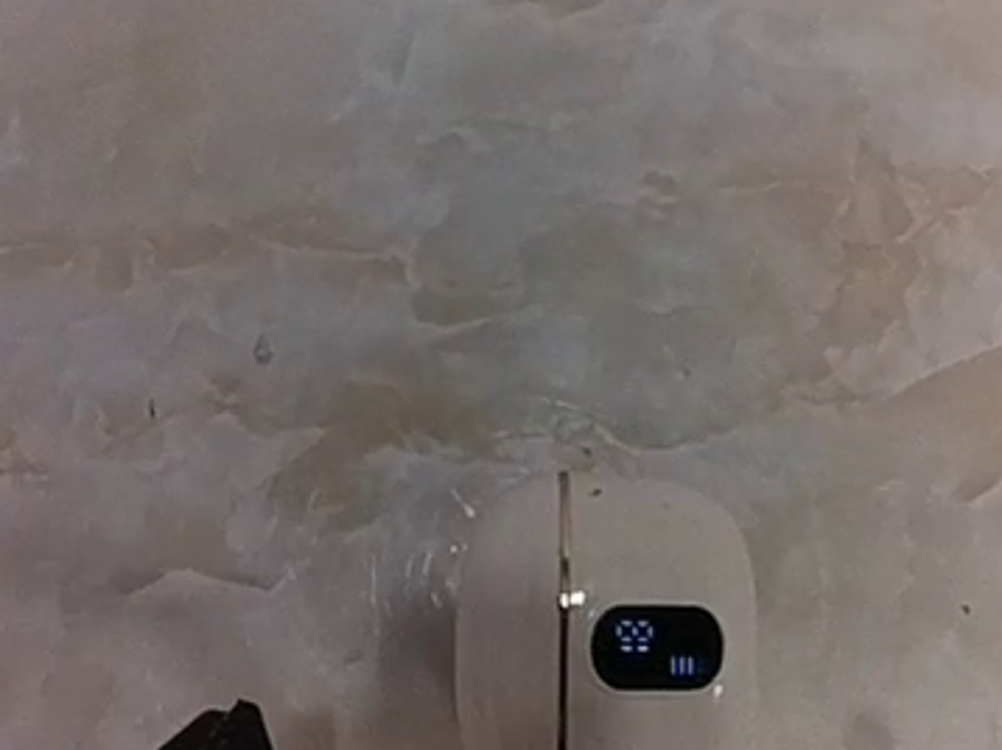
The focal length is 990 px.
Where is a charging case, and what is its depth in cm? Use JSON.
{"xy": [605, 611], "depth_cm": 13.4}
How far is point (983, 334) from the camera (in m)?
0.185
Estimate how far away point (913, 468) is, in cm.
17.3
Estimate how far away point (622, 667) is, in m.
0.132
